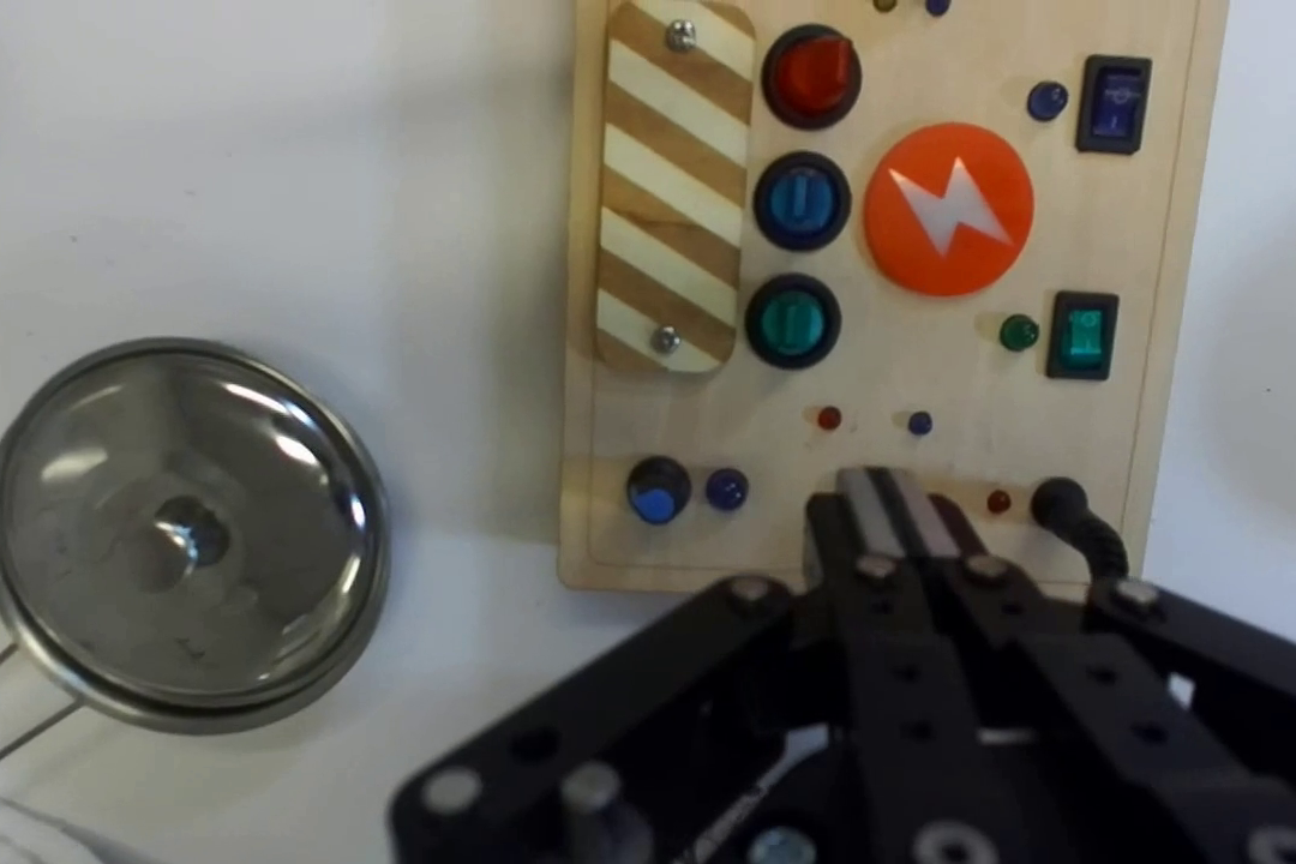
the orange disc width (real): 40 mm.
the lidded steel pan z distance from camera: 209 mm.
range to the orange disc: 208 mm.
